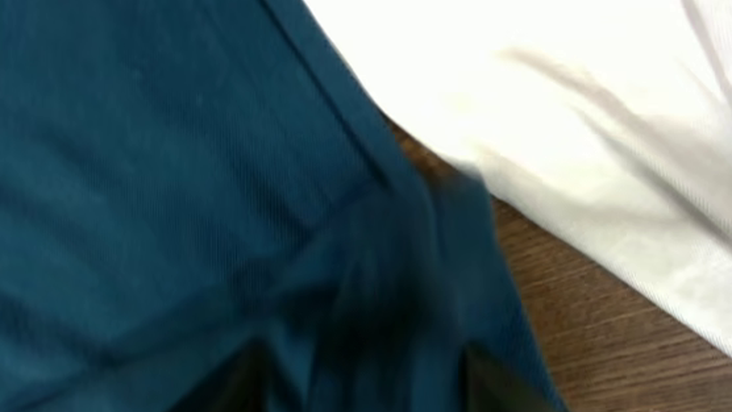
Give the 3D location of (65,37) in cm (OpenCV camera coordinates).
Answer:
(-11.3, -6.4, 16.0)

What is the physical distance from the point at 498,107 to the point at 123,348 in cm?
16.5

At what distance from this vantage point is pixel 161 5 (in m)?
0.145

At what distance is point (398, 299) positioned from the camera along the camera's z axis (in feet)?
0.415

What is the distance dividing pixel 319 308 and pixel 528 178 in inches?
2.92

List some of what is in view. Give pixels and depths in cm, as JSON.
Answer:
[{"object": "blue hem", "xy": [387, 296], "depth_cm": 12.7}]

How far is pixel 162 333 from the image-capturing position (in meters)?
0.161

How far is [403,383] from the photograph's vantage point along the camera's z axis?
0.129 metres

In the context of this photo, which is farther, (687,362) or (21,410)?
(21,410)

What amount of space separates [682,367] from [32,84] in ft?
0.795

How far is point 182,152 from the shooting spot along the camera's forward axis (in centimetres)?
14.9

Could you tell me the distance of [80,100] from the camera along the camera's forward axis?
16.1 cm

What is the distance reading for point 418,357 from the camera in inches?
4.98

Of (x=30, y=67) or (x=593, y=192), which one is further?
(x=30, y=67)

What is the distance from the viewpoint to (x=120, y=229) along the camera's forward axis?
16.2cm

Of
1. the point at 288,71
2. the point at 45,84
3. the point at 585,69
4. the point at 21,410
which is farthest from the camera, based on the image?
the point at 21,410

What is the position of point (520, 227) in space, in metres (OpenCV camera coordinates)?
(0.044, 0.006, 0.122)

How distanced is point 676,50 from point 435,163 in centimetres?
6.5
